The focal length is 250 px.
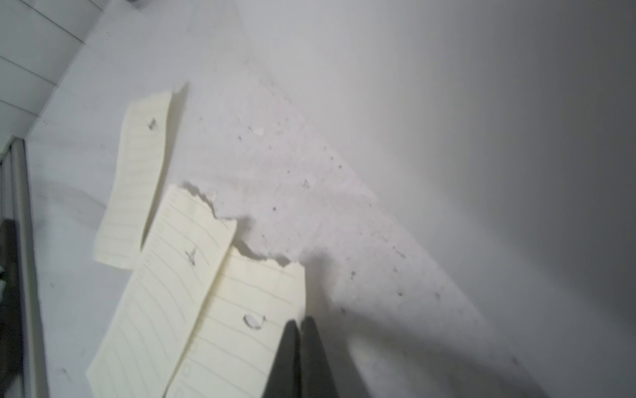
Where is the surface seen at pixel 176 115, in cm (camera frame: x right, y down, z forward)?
(-11.0, -6.1, 18.5)

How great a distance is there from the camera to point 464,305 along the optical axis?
8.6 centimetres

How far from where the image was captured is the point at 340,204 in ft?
0.37

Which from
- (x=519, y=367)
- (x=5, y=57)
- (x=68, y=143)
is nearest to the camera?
(x=519, y=367)

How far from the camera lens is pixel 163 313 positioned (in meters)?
0.14

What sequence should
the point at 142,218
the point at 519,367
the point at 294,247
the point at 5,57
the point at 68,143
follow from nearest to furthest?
the point at 519,367 → the point at 294,247 → the point at 142,218 → the point at 68,143 → the point at 5,57

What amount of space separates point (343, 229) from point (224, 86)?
0.13 m

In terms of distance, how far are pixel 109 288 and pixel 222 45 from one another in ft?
0.60

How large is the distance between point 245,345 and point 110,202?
0.17 metres

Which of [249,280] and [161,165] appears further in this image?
[161,165]

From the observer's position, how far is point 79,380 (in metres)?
0.15

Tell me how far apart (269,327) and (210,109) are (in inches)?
5.39

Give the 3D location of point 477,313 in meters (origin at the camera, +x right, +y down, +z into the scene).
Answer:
(0.050, 0.033, 0.085)

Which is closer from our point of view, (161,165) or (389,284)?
(389,284)

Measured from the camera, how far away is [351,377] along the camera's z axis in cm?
9.4

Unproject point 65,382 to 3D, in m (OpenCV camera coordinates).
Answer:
(-0.170, 0.115, 0.160)

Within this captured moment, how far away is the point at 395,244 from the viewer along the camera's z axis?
9.9cm

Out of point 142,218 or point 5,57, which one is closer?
point 142,218

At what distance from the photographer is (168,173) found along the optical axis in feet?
0.56

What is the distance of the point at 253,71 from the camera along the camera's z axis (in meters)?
0.16

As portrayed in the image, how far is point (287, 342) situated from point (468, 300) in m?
0.06

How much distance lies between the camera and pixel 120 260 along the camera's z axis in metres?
0.17

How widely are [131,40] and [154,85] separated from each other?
113 mm
